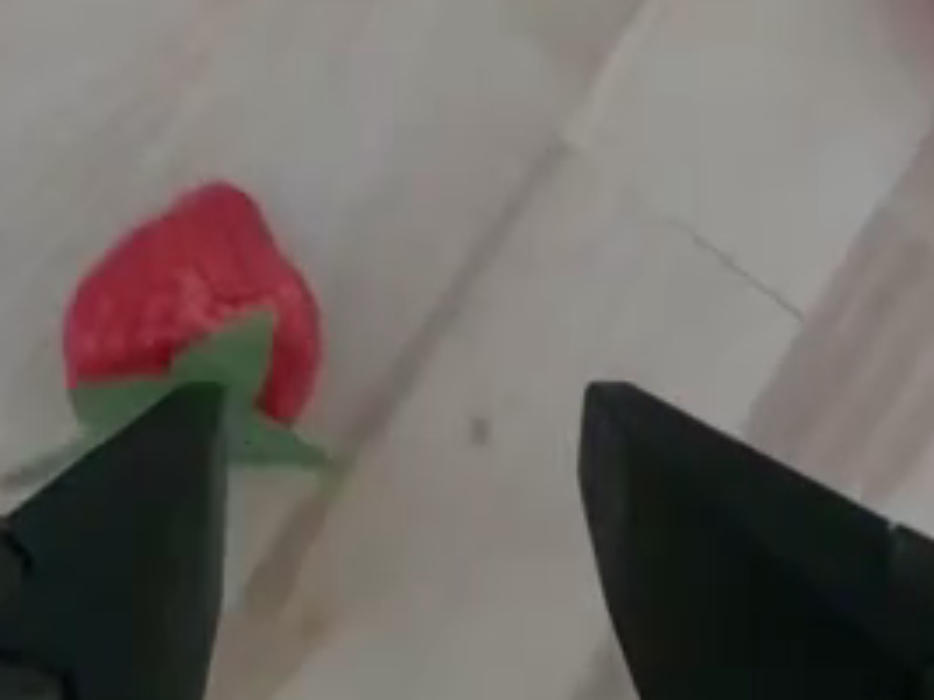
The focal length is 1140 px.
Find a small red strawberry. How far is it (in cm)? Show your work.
Pixel: (190, 309)
Endpoints: (65, 335), (320, 323)
Size in pixels = √((320 − 65)² + (335 − 323)²) = 255 px
Physical size ≈ 3.1 cm
Depth = focal length × physical size ÷ size in pixels = 1140 × 3.1 ÷ 255 = 13.9 cm
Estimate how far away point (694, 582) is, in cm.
8.2
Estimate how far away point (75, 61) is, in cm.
15.8
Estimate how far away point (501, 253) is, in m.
0.163
